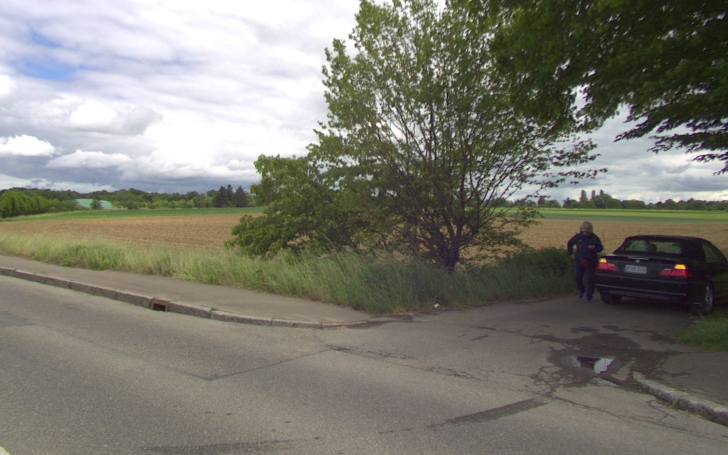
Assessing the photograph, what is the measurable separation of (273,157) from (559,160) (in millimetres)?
7979

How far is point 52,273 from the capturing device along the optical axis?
491 inches

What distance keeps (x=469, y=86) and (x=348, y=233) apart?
579cm

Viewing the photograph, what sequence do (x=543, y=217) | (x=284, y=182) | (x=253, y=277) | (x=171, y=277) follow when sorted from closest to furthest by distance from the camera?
1. (x=253, y=277)
2. (x=171, y=277)
3. (x=284, y=182)
4. (x=543, y=217)

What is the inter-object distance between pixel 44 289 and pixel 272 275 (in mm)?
4979

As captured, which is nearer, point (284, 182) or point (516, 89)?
point (516, 89)

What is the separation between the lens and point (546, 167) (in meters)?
17.0

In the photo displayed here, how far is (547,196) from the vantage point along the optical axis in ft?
50.2

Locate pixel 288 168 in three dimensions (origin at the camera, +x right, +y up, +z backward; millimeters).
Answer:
(-2384, 1819, -16298)

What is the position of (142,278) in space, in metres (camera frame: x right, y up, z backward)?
(-4.96, -1.12, -11.51)

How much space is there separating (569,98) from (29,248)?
1680cm

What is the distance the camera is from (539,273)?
13287mm

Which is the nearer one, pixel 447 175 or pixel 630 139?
pixel 630 139

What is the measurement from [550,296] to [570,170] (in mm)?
4139

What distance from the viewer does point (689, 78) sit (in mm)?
7848

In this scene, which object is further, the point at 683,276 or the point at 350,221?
the point at 350,221

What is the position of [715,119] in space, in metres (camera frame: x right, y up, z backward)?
(5.08, 1.54, -7.94)

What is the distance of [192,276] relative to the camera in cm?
1126

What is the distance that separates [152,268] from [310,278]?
4.65 metres

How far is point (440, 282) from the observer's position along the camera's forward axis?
33.9ft

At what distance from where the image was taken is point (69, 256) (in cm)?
1446

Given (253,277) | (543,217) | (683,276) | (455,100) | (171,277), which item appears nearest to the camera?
(683,276)

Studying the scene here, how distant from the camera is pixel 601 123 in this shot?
14.6 m
